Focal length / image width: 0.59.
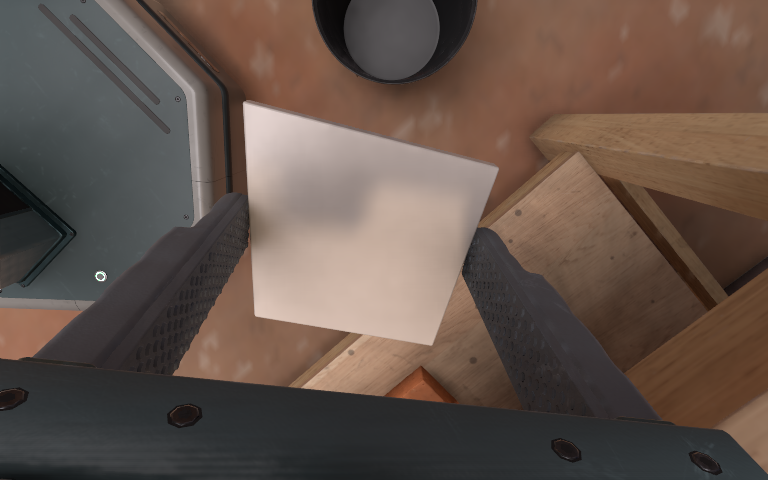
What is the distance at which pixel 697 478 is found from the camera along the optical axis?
73 millimetres

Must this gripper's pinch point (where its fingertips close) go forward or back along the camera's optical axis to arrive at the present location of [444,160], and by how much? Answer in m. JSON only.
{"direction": "back", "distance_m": 0.019}

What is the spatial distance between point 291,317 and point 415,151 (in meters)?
0.094

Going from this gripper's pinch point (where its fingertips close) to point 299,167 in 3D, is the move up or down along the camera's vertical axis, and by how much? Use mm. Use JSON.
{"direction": "up", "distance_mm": 27}

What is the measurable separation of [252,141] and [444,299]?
10.8cm

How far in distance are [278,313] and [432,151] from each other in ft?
0.329

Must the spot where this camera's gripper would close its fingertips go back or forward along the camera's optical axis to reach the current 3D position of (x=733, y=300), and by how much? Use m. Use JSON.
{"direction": "forward", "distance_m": 0.108}

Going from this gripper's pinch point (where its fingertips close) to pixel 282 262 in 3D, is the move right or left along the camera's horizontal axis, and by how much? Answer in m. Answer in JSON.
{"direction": "left", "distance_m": 0.034}

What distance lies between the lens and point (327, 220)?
0.197 metres

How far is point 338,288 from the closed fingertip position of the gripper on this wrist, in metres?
0.026

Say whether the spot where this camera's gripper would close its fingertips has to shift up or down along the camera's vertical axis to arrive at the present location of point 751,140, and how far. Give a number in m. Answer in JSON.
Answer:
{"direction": "up", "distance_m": 0.087}

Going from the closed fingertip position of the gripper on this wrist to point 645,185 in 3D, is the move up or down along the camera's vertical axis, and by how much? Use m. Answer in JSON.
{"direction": "up", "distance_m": 0.071}

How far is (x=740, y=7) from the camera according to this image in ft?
3.020

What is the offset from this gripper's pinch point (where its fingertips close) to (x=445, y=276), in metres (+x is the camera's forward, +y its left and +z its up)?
(0.001, -0.038, -0.018)

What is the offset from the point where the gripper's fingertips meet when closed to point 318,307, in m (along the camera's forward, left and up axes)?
(0.004, 0.020, -0.033)

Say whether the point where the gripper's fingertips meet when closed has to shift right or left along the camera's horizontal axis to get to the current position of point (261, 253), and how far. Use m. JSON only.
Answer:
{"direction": "left", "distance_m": 0.043}

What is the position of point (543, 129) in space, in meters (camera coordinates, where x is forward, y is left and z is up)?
(0.941, -0.323, 0.224)

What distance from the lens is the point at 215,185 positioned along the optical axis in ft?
2.557

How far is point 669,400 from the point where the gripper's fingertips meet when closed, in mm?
234

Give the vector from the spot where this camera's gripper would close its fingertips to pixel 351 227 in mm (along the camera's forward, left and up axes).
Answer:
(-10, 3, 4)
